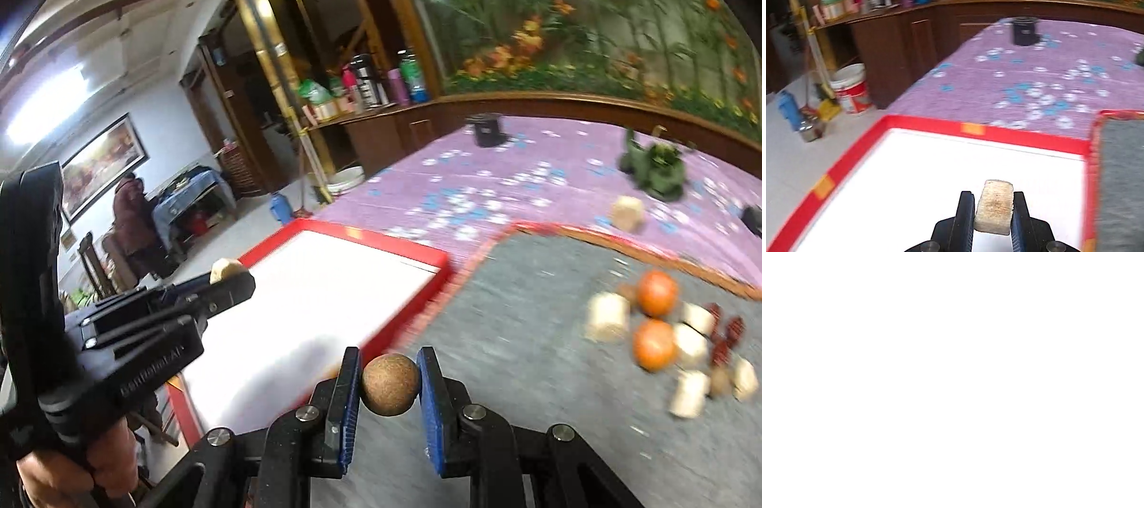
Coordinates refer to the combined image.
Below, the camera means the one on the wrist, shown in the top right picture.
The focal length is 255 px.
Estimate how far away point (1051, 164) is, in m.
0.274
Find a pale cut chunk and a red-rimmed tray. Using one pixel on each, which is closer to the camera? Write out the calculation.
Pale cut chunk: pixel (994, 212), depth ≈ 10.5 cm
Red-rimmed tray: pixel (927, 128), depth ≈ 32.3 cm
Depths: 10.5 < 32.3
Answer: pale cut chunk
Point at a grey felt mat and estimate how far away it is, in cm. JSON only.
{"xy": [1129, 192], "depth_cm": 23.2}
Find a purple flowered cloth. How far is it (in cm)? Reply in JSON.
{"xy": [1034, 69], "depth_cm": 47.3}
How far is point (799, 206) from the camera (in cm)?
19.8
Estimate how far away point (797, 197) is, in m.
1.231
